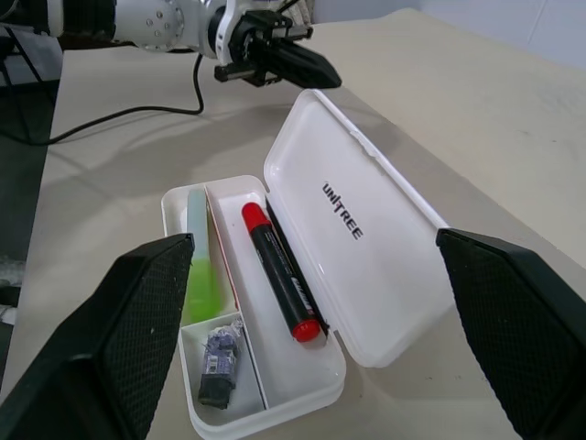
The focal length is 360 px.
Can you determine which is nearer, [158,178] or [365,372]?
[365,372]

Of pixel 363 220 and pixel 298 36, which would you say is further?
pixel 298 36

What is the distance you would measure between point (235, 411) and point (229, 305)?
67mm

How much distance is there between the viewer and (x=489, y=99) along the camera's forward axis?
47.7cm

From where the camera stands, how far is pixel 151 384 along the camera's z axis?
71 mm

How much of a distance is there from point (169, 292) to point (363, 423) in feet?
0.518

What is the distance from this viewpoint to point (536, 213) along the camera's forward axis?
1.024 ft

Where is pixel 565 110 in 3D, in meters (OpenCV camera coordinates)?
(0.352, -0.139, 0.451)

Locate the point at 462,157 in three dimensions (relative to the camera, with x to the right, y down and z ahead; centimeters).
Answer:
(18.5, -6.6, 37.8)

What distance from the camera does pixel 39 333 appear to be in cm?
22.8

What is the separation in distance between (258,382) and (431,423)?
9.5cm

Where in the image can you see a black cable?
[120, 114]

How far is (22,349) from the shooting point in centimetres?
22.0

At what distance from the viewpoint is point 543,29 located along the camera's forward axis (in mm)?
576

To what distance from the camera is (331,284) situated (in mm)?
232

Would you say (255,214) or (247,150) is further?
(247,150)

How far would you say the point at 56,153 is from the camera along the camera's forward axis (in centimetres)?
36.8

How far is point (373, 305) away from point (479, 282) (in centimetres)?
12.4
